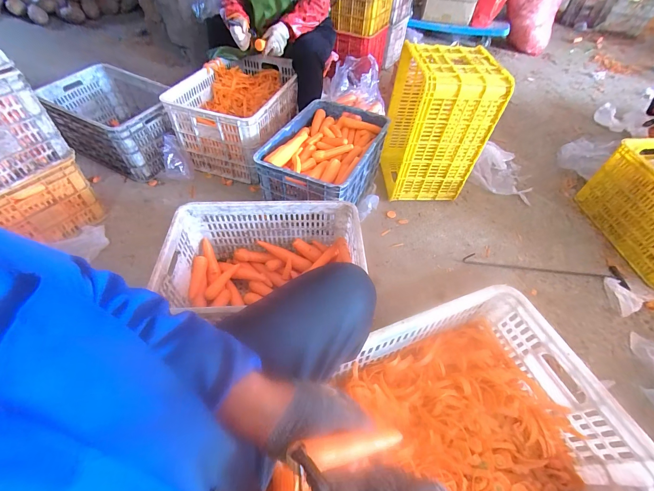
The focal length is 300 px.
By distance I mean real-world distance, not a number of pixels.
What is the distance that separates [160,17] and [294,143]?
166.6cm

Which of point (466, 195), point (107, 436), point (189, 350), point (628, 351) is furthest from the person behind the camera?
point (466, 195)

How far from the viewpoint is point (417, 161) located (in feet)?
3.814

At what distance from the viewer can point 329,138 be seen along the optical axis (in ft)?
3.929

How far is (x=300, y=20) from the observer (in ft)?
4.146

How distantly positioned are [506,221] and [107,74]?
2.020m

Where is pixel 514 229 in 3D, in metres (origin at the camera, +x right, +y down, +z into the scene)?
(0.810, -0.071, 1.276)

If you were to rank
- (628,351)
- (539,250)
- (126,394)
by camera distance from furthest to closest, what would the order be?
(539,250), (628,351), (126,394)

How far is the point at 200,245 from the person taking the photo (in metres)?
0.956

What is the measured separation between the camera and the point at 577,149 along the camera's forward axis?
1.517 metres

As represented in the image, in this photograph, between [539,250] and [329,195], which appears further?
[539,250]

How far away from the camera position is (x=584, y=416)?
23.61 inches

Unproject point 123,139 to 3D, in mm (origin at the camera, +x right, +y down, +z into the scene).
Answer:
(-809, -423, 1175)

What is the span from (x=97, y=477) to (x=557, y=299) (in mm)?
1318

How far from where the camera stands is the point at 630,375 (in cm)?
90.6

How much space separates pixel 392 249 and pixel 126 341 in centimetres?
101.1

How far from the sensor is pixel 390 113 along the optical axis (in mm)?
1373

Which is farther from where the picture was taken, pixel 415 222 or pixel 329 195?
pixel 415 222

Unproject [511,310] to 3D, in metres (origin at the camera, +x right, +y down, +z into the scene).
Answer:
(0.434, 0.153, 0.695)

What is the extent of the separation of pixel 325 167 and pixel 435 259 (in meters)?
0.553

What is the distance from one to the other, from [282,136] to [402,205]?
0.596 meters

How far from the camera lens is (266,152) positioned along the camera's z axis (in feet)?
3.540

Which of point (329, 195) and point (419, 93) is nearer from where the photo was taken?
point (329, 195)
